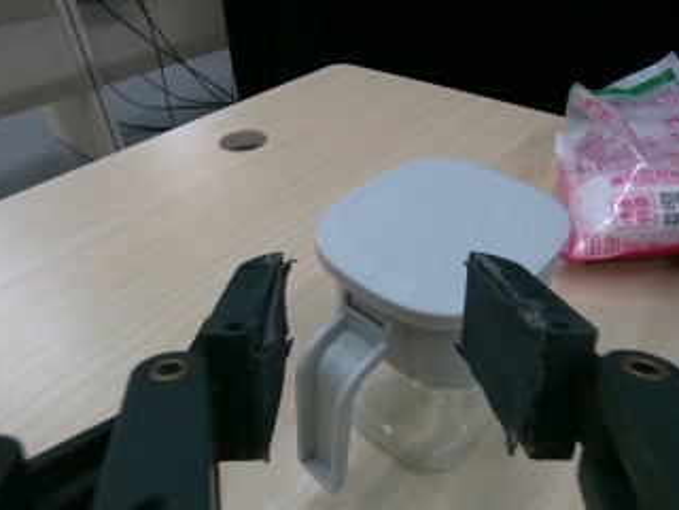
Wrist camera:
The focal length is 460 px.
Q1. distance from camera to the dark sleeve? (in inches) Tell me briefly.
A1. I can't see the dark sleeve here.

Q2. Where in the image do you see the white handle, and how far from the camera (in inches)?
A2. column 336, row 400, 6 inches

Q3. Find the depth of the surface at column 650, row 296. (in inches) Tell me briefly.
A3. The depth is 11 inches.

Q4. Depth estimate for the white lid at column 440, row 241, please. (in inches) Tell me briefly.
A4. 6 inches, roughly.

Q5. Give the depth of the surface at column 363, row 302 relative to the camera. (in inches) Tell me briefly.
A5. It's about 6 inches away.

